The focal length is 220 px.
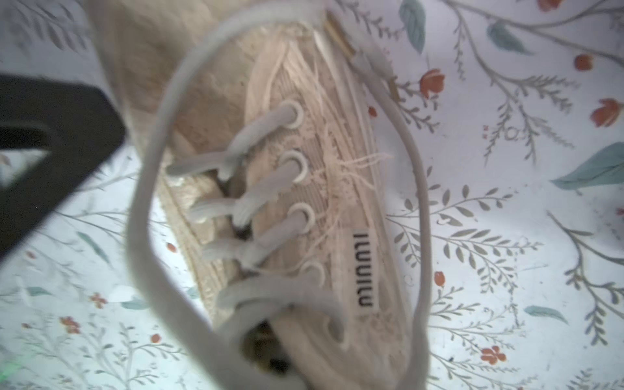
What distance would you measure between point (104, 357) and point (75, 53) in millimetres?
229

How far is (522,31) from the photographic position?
0.097 meters

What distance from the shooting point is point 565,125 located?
0.104 m

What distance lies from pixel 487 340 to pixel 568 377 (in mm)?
53

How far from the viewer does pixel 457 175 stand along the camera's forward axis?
116mm

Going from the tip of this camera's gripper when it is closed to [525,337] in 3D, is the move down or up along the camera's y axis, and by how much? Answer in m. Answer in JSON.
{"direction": "down", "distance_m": 0.033}

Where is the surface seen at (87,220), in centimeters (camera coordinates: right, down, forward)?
(-16.2, 2.0, 15.9)

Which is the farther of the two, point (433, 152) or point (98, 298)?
point (98, 298)

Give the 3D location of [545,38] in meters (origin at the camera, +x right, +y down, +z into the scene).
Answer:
(0.105, -0.063, 0.097)

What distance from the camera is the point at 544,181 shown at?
0.364 feet

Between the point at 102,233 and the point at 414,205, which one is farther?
the point at 102,233

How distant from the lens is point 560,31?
9.5 cm

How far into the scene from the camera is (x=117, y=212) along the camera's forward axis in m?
0.153

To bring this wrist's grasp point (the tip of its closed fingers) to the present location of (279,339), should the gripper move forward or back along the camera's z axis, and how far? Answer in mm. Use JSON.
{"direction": "back", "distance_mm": 36}

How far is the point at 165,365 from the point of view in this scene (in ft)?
0.609

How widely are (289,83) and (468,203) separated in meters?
0.110

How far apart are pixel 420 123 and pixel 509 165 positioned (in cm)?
4.9

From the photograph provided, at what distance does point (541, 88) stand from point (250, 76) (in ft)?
0.434

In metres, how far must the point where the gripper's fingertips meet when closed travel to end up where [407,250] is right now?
0.070

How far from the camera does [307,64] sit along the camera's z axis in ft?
0.266

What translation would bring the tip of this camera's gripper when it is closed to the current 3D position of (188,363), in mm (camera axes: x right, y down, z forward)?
(-101, 83, 86)

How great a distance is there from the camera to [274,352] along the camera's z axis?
60 mm

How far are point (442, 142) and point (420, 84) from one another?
0.030 m

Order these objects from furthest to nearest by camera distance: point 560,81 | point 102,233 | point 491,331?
point 102,233
point 491,331
point 560,81

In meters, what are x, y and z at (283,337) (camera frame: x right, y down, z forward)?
(-0.008, 0.040, 0.065)

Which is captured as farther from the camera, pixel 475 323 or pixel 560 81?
pixel 475 323

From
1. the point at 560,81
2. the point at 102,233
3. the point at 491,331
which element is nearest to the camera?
the point at 560,81
